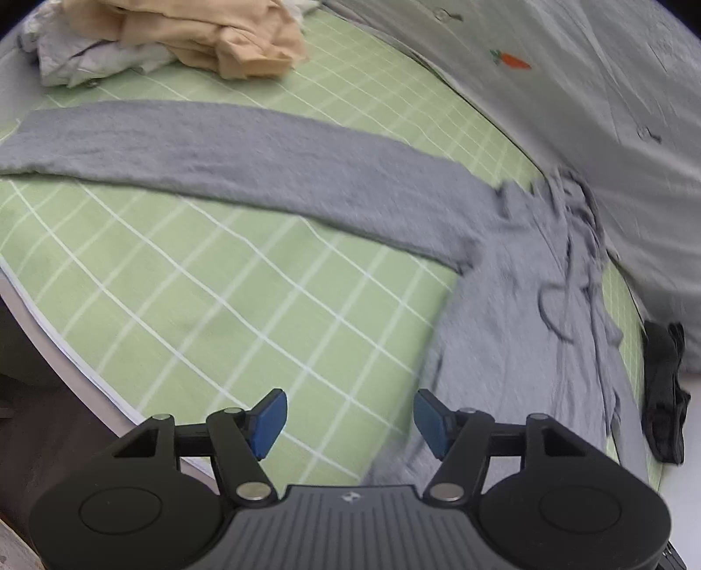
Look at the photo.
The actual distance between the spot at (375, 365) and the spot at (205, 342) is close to 12.8cm.
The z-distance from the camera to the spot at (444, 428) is 9.7cm.
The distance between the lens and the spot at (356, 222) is 27.7cm.
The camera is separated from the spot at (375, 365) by 25.2cm.
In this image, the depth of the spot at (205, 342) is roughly 20.2cm.
